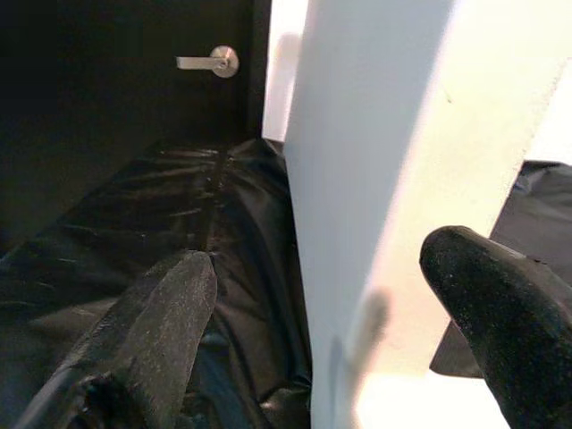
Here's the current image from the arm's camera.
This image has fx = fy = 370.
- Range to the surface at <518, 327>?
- ~6.7 centimeters
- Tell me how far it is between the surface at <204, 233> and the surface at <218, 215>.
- ~4.2 centimeters
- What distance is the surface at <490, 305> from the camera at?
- ~7.6 centimeters
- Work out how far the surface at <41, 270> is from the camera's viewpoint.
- ~27.7 centimeters
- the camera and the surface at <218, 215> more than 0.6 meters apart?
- nope
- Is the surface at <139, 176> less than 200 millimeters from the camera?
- nope
